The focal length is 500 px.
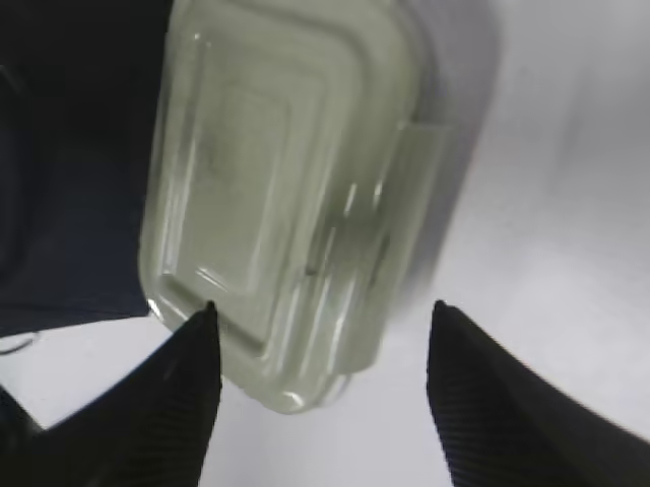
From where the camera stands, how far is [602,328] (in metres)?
0.17

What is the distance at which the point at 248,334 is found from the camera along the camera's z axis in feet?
0.57

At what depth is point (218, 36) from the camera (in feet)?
0.54

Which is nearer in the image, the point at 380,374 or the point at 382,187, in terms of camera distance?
the point at 382,187

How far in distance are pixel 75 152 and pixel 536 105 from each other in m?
0.19

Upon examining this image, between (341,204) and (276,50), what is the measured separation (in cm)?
5.1

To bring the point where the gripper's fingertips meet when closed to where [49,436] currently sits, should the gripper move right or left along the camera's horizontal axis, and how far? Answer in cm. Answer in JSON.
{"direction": "left", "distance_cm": 3.7}

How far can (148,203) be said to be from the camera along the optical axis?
19.5cm

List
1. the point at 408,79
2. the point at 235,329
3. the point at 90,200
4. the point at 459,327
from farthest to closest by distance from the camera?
the point at 90,200, the point at 235,329, the point at 408,79, the point at 459,327

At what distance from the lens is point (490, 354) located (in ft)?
0.30

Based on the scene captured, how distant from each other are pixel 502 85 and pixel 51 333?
37.7cm

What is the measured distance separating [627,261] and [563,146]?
0.04 meters

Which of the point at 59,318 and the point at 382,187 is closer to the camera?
the point at 382,187

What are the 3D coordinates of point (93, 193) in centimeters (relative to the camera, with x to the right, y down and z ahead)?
(-10.7, -1.5, 23.0)

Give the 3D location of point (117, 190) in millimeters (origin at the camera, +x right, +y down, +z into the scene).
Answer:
(-100, -17, 239)

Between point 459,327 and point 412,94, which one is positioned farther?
point 412,94

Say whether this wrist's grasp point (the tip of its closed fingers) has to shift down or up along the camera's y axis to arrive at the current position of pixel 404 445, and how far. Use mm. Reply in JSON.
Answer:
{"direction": "down", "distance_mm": 70}

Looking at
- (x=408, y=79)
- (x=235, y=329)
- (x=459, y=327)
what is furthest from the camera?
(x=235, y=329)

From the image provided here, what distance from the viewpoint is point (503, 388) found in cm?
8.2

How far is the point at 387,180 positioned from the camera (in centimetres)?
14.3

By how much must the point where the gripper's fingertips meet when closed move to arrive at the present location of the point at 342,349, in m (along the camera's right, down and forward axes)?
(0.006, 0.015, 0.039)

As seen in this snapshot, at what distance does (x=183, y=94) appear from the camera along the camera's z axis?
17.4cm

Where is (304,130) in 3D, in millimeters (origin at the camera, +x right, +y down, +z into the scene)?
(-7, -29, 150)

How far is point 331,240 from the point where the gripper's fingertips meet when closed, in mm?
37

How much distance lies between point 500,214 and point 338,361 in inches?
3.11

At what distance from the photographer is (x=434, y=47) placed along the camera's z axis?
0.619 ft

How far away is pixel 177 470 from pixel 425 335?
0.437ft
